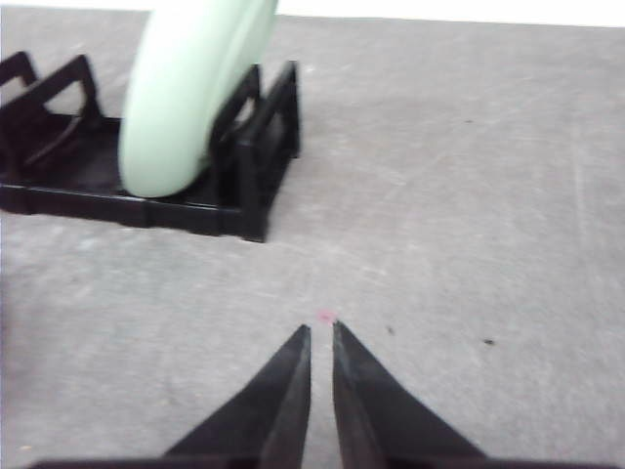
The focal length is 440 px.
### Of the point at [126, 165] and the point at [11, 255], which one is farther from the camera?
point at [11, 255]

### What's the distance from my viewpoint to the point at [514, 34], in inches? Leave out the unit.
22.9

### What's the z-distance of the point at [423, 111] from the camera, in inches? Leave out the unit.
17.1

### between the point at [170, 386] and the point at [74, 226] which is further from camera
point at [74, 226]

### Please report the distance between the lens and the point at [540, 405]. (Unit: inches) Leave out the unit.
8.4

